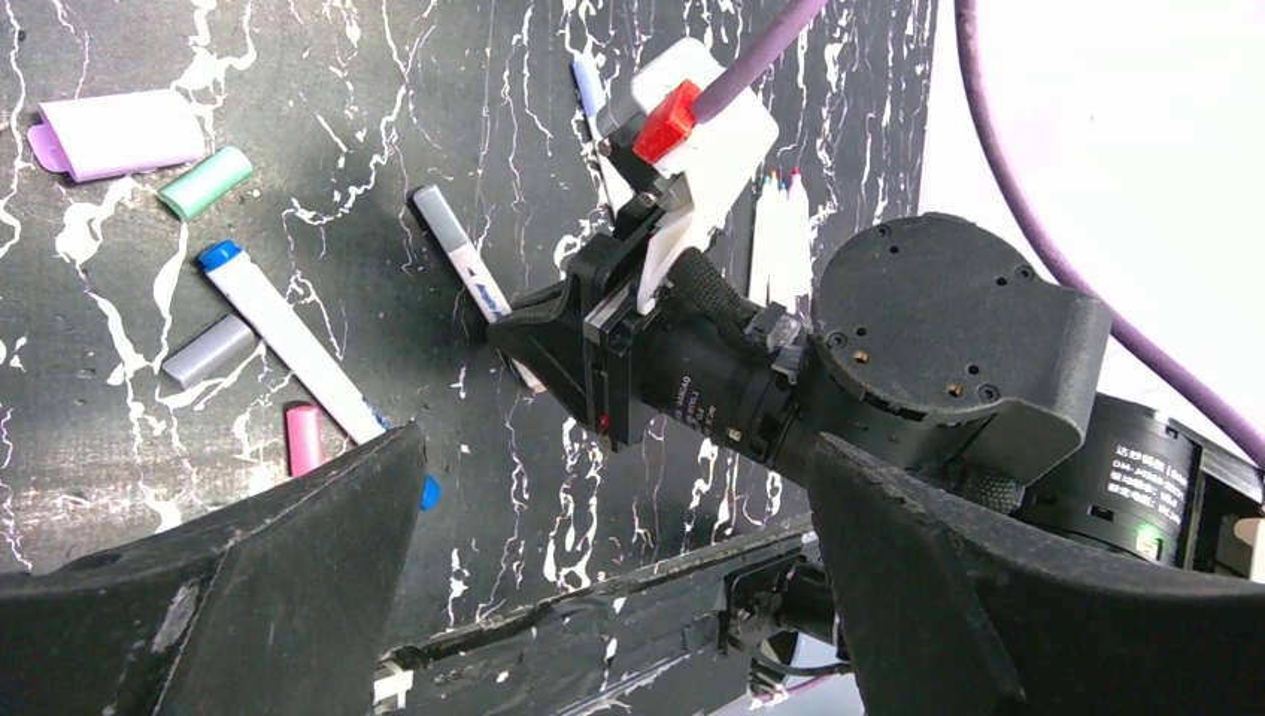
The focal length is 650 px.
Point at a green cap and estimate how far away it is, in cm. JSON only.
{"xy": [221, 170], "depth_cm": 23.4}
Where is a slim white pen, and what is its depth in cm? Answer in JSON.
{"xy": [234, 275], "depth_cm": 23.6}
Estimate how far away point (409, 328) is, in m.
0.303
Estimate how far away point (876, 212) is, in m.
0.663
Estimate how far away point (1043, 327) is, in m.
0.160
